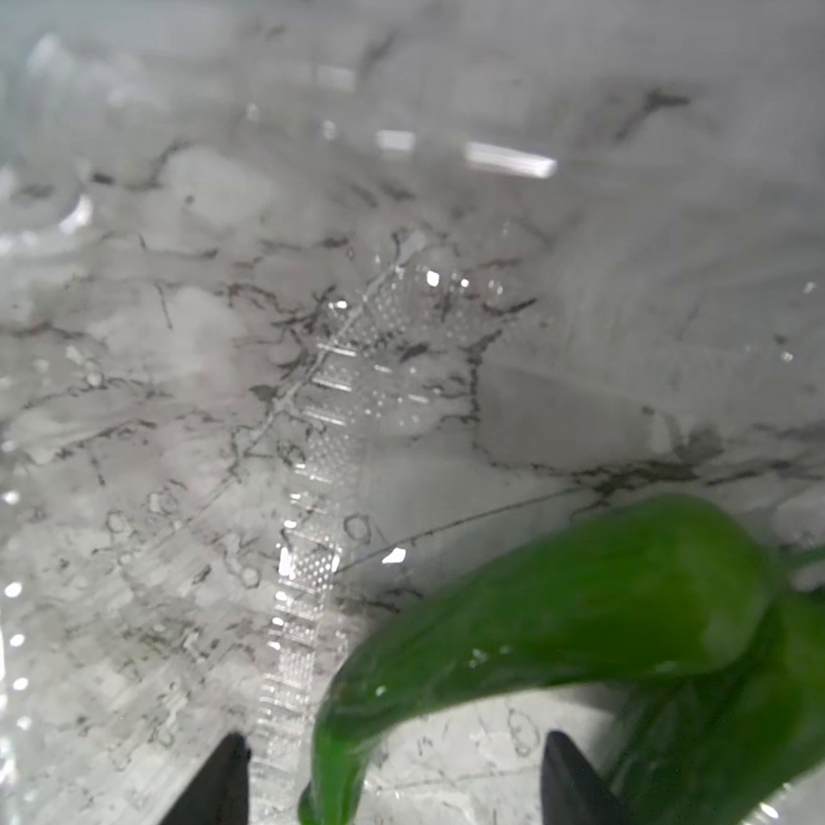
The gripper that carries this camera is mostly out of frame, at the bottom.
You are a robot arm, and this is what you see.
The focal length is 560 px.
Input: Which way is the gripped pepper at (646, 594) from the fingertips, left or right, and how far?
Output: For the gripped pepper at (646, 594): 3.7 centimetres to the right.
